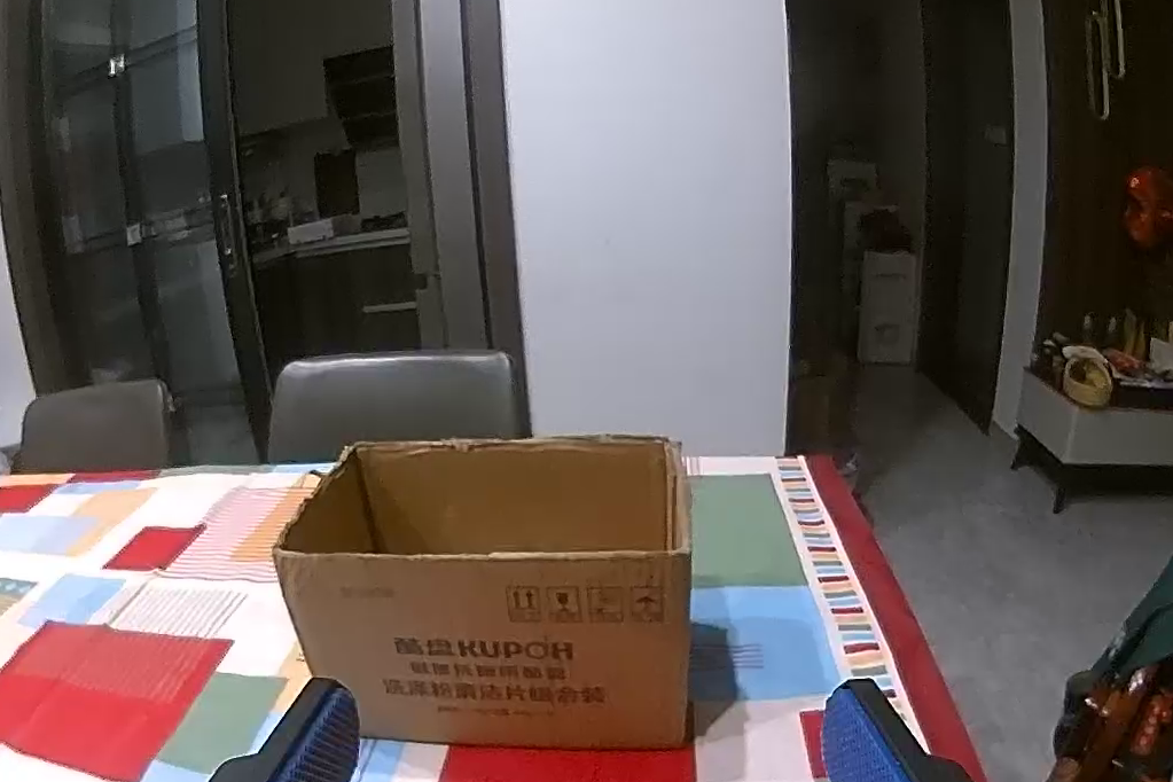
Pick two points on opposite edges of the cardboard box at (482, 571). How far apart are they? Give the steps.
Real size ~ 20.2 cm
Edge pixels: (482, 442), (482, 743)
Size in pixels = 743 - 442 = 301 px
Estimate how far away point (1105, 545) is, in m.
1.803
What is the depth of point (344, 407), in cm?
90.5
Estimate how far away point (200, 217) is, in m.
1.548
